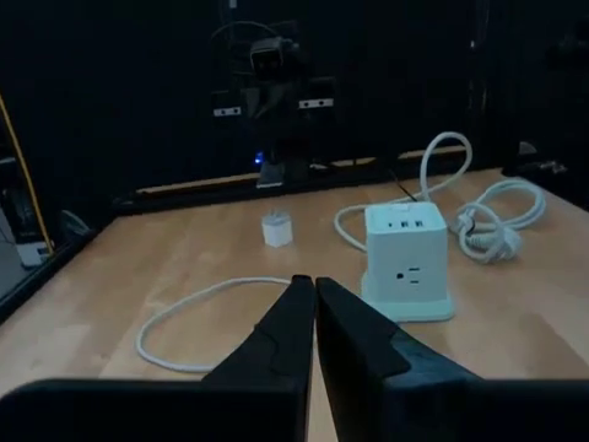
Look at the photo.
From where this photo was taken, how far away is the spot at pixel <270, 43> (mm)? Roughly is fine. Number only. 543
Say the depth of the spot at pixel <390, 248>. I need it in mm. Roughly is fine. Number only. 348
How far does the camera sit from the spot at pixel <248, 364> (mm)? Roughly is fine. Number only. 61
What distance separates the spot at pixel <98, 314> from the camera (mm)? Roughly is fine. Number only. 443
